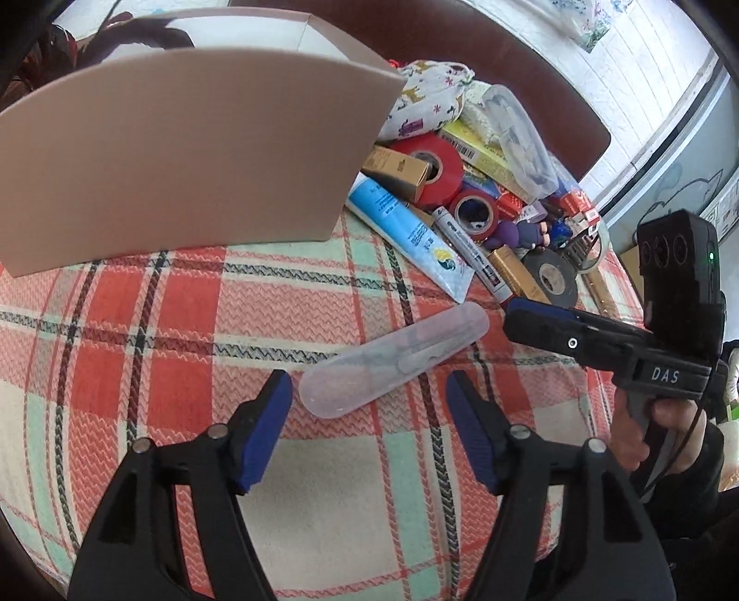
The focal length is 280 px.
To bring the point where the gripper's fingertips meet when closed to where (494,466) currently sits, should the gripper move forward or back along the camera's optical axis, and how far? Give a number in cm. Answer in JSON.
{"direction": "back", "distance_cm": 6.5}

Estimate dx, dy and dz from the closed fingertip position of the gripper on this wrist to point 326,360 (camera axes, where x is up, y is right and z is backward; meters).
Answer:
(0.005, -0.022, -0.012)

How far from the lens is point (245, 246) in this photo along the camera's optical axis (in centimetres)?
16.0

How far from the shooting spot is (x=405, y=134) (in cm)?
20.9

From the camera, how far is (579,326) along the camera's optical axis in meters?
0.120

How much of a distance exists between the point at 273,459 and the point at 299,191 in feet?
0.434

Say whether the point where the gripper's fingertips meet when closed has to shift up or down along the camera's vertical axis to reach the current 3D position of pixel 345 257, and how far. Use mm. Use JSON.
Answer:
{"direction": "up", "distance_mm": 64}

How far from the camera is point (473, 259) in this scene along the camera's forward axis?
22.6 centimetres

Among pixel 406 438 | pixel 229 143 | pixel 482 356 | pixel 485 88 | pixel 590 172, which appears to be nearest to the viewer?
pixel 229 143

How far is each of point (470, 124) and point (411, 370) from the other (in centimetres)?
26.6

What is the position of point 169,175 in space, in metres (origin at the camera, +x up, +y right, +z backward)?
(0.058, -0.093, -0.096)

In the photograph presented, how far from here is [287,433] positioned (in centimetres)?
11.5

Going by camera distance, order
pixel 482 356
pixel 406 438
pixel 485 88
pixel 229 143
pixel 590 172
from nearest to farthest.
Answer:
pixel 229 143
pixel 406 438
pixel 482 356
pixel 485 88
pixel 590 172

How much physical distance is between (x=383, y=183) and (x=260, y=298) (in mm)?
131

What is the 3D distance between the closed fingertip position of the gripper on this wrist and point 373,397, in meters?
0.018

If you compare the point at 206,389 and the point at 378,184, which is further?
the point at 378,184

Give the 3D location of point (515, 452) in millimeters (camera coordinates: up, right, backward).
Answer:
(-45, 43, -67)

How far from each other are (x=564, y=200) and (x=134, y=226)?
15.52 inches

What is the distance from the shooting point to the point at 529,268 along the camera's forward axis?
251 millimetres

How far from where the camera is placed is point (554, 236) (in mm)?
289

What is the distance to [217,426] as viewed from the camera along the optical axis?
0.074m

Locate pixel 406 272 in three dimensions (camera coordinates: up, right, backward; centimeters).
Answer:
(2.1, 2.6, -19.8)

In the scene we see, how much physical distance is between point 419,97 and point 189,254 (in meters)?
0.207

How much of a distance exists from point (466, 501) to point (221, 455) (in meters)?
0.134

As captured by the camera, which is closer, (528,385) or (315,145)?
(315,145)

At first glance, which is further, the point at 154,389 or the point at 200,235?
the point at 200,235

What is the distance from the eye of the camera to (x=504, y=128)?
231mm
